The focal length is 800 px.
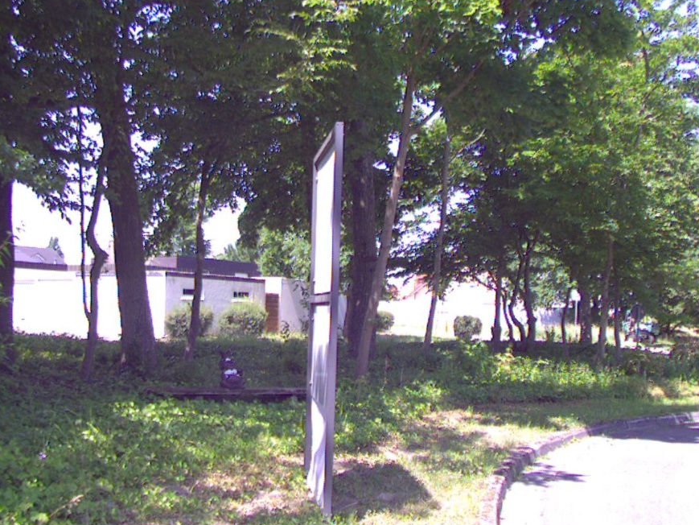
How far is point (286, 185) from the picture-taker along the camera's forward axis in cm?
2191

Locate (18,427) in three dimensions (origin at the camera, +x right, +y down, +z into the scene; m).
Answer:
(-2.91, 1.39, 6.64)

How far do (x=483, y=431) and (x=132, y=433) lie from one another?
458cm

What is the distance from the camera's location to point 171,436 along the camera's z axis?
6.95m

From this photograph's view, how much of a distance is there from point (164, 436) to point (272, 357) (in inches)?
348

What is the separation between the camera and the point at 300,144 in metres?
13.5

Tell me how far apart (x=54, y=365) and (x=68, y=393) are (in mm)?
2614

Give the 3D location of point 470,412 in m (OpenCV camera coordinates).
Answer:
(1.66, 2.04, 11.45)

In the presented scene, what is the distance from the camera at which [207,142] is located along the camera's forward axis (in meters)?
12.8

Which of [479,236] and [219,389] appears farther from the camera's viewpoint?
[479,236]

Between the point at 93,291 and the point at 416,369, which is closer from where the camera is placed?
the point at 93,291

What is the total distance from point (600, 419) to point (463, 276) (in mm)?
15649

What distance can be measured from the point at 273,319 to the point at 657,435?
2483 cm

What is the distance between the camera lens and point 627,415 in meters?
12.3

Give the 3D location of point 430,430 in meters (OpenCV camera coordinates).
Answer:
(0.94, 1.91, 9.55)

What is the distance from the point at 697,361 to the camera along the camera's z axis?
725 inches

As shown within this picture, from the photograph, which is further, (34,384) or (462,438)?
(34,384)

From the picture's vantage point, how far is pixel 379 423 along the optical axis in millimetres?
8699

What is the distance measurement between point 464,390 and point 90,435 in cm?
777

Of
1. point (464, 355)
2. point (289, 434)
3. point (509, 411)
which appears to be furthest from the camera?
point (464, 355)

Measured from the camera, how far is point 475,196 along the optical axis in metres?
26.9

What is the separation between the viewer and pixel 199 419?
308 inches

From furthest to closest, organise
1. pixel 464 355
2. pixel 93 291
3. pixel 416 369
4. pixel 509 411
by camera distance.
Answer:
1. pixel 464 355
2. pixel 416 369
3. pixel 509 411
4. pixel 93 291
